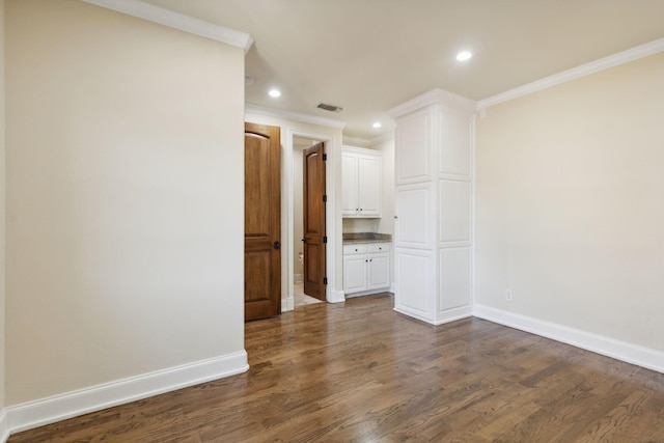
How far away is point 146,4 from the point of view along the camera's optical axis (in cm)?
204

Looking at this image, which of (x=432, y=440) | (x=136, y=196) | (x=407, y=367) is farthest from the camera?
(x=407, y=367)

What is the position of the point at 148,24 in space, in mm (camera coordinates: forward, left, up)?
(2111, 1300, 1400)

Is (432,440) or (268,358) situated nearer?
(432,440)

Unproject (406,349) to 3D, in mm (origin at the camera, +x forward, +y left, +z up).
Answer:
(2871, -716, -1232)

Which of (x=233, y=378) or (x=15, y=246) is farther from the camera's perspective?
(x=233, y=378)

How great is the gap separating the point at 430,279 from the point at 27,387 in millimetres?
3521

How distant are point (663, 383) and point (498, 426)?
1.60 meters

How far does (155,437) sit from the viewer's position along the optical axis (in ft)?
5.54

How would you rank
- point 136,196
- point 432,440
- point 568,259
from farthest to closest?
1. point 568,259
2. point 136,196
3. point 432,440

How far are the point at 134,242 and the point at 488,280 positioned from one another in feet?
12.4

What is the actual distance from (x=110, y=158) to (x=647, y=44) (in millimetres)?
4270

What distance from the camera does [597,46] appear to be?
8.24 ft

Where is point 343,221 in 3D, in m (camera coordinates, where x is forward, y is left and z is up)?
(5.45, -0.22, 0.00)

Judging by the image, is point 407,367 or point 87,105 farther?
point 407,367

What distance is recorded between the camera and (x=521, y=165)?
3404 mm

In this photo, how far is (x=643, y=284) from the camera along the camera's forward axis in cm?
256

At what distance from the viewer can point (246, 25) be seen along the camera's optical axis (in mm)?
2289

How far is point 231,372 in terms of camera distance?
2.38 m

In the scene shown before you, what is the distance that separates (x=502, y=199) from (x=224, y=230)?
318 centimetres

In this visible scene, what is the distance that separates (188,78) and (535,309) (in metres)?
4.05

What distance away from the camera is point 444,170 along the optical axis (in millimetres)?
3617

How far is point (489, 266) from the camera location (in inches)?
147
